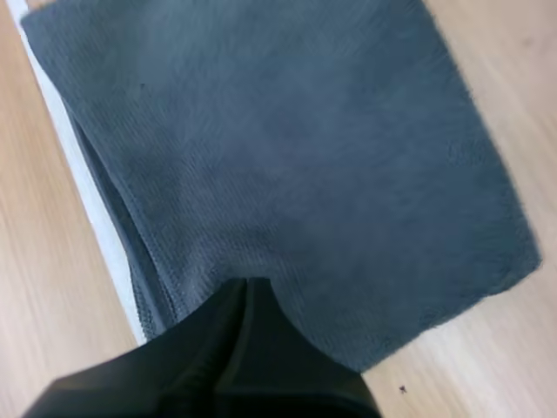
Query: how far is the surface at (482, 50) from the surface at (493, 342) in real life
No need to be exact.
Result: approximately 15 cm
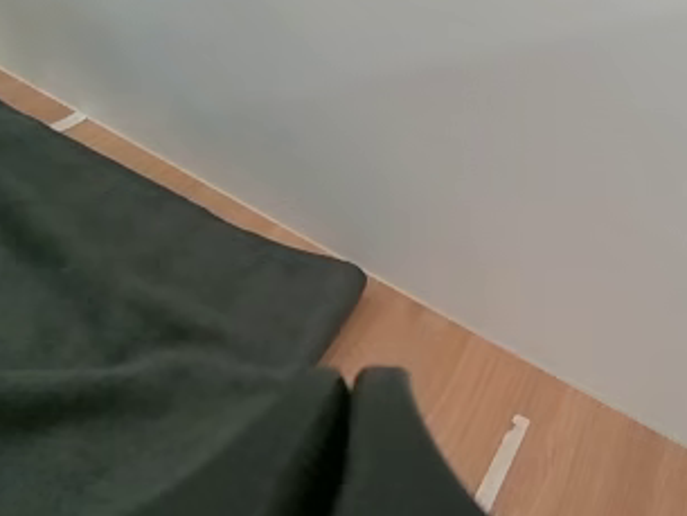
Query: how far is the surface at (275, 327) from the surface at (570, 185) in real life
No need to be exact.
Result: approximately 23 cm
